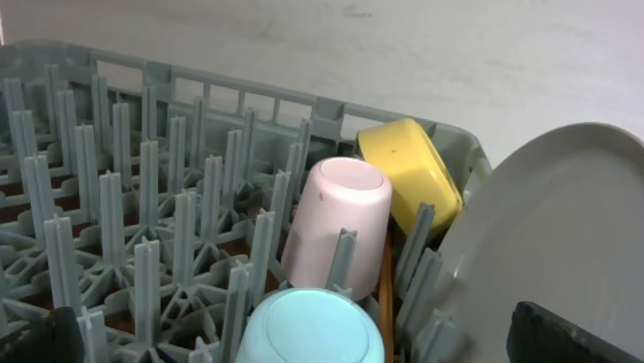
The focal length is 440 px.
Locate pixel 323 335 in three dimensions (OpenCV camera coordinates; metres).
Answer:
(0.000, 0.060, 0.171)

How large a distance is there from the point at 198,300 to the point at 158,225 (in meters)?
0.099

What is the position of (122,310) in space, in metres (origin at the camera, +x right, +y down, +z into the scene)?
(-0.134, 0.087, 0.285)

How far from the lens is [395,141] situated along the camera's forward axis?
366mm

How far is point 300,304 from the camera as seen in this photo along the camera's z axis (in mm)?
184

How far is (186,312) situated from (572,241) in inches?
9.36

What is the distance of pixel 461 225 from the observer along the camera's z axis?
32.4 centimetres

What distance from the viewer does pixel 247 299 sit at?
0.238 m

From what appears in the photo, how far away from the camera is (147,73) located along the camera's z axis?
1.531ft

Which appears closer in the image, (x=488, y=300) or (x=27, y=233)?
(x=488, y=300)

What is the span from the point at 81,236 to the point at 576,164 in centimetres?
34.3

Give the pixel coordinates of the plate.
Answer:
[577, 255]

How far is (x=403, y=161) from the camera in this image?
0.353m

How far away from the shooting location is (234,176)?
390 millimetres

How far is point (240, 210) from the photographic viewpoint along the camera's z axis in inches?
16.28

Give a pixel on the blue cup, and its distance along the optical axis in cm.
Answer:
[311,348], 16.4 cm

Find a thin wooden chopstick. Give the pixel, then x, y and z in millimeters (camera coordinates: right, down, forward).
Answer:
[384,302], at (45, 88, 322)

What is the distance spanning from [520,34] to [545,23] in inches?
1.17

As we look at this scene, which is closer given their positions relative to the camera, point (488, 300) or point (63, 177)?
point (488, 300)

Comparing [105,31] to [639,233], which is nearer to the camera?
[639,233]
